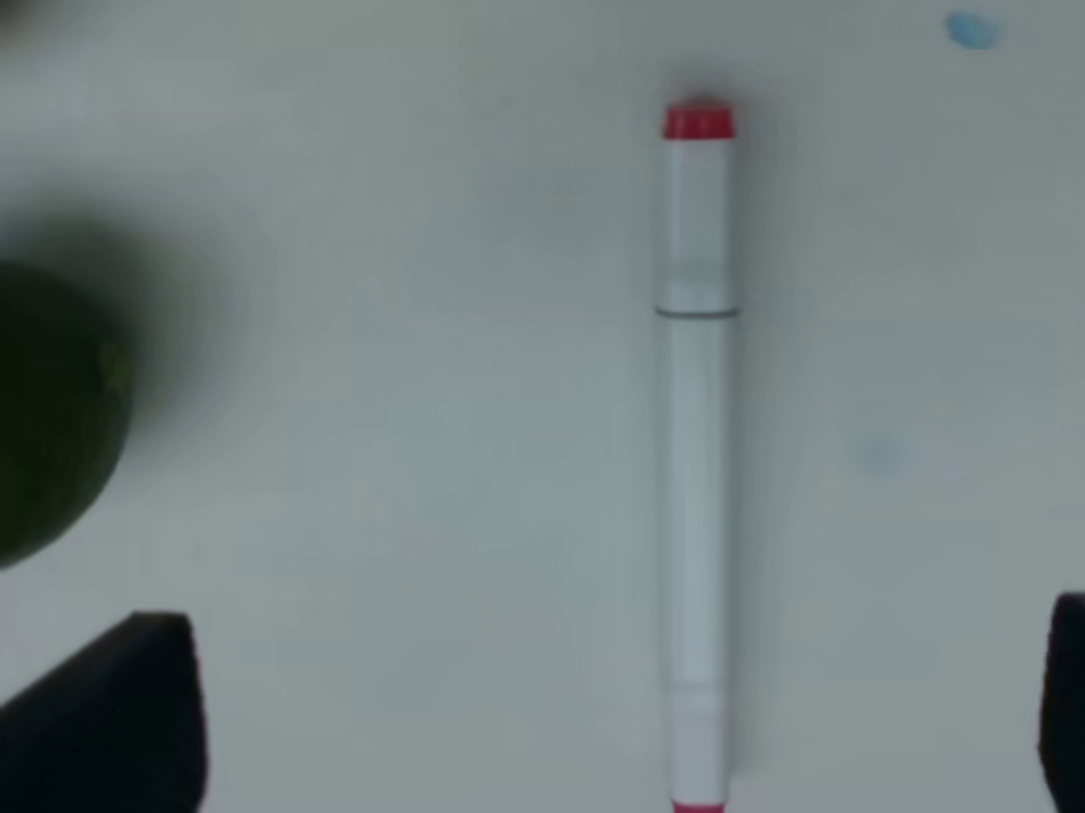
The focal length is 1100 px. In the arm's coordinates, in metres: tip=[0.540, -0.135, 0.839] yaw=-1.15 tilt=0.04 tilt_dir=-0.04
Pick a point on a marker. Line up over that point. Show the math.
Marker: pixel (698, 446)
Where the gripper would land: (598, 346)
Gap right in the image ≈ 0.019 m
Gap up in the image ≈ -0.016 m
Image right, in the arm's axes = (cos(yaw), sin(yaw)) = (cos(-1.15), sin(-1.15)) = (0.408, -0.913)
Image up, in the arm's axes = (-sin(yaw), cos(yaw)) = (0.913, 0.408)
Move = gap right * image right + gap up * image up = 0.019 * (0.408, -0.913) + (-0.016) * (0.913, 0.408) = (-0.007, -0.024) m
Goal = tip + move = (0.540, -0.135) + (-0.007, -0.024) = (0.533, -0.159) m
Length of the move = sqrt((-0.007)^2 + (-0.024)^2) = 0.025 m
Lined up already (within 0.02 m)? 0.025 >= 0.02, so no
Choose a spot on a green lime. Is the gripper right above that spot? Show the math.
Green lime: pixel (46, 410)
Where the gripper would land: (598, 346)
Gap right in the image ≈ -0.093 m
Gap up in the image ≈ 0.002 m
Image right, in the arm's axes = (cos(yaw), sin(yaw)) = (cos(-1.15), sin(-1.15)) = (0.408, -0.913)
Image up, in the arm's axes = (-sin(yaw), cos(yaw)) = (0.913, 0.408)
Move = gap right * image right + gap up * image up = -0.093 * (0.408, -0.913) + 0.002 * (0.913, 0.408) = (-0.036, 0.086) m
Goal = tip + move = (0.540, -0.135) + (-0.036, 0.086) = (0.504, -0.049) m
Length of the move = sqrt((-0.036)^2 + 0.086^2) = 0.093 m
Lined up (within 0.02 m)? 0.093 >= 0.02, so no
